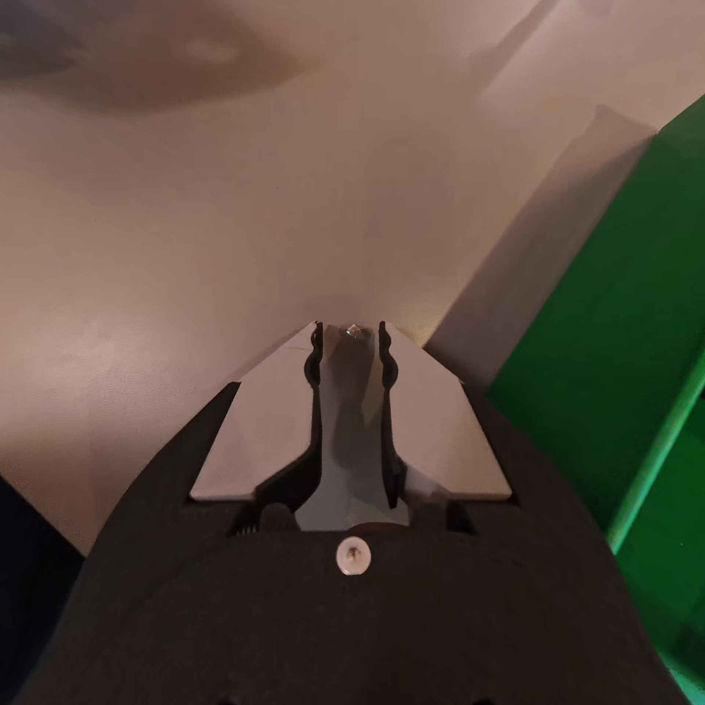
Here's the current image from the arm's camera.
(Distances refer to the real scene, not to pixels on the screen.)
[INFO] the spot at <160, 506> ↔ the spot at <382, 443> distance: 5.1 cm
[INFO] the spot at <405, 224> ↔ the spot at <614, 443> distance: 14.1 cm
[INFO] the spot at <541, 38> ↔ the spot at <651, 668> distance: 29.5 cm
